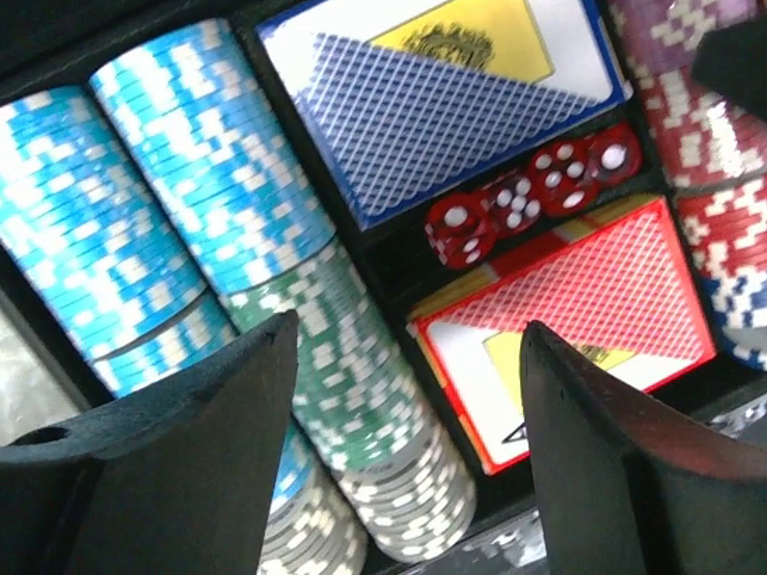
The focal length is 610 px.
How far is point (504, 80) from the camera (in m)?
0.178
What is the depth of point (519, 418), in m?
0.208
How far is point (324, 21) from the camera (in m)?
0.166
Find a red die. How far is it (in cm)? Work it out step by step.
Location: (462, 233)
Endpoints: (431, 244), (487, 216)
Span in the image = √((487 - 431)² + (244 - 216)²) = 63 px
Actual span ≈ 2.0 cm
Distance from the camera = focal length × actual span / span in the image = 610 × 2.0 / 63 = 19.4 cm
